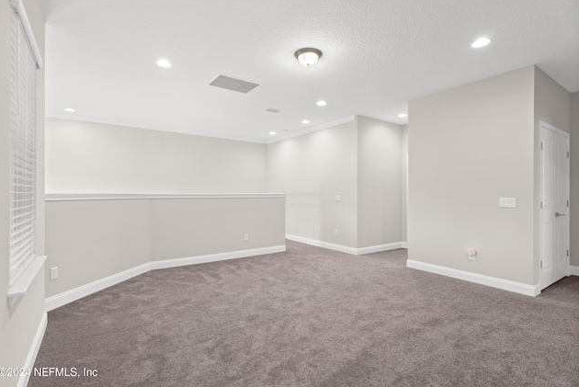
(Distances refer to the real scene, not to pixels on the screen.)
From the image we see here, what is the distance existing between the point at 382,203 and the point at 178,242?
13.3 feet

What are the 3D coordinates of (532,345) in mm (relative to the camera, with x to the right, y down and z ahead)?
(1921, 1197, 2284)

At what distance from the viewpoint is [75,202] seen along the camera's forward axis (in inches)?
127

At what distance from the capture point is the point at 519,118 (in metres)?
3.50

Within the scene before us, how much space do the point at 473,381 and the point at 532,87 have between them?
3.38 meters

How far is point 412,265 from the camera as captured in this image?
4.66m

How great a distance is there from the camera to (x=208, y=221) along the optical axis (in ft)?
16.5

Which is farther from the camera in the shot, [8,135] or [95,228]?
[95,228]

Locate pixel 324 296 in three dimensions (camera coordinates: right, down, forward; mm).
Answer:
(410, 1189, 3357)

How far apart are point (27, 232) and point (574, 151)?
255 inches

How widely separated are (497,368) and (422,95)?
3.74 metres

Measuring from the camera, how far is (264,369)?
1962mm

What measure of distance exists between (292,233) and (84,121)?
5186mm

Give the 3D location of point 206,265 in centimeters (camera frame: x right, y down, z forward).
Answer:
(-137, 118, 481)

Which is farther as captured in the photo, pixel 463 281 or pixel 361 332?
pixel 463 281

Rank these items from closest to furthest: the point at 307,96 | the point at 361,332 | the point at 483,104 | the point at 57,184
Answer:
the point at 361,332
the point at 483,104
the point at 307,96
the point at 57,184

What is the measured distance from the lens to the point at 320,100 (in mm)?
4871

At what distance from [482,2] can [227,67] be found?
8.67ft

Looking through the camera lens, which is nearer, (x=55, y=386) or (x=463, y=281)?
(x=55, y=386)

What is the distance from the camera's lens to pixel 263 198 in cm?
572

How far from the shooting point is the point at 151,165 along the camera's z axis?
22.1ft

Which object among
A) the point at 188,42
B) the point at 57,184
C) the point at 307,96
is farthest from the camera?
the point at 57,184

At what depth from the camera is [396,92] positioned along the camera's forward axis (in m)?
4.40
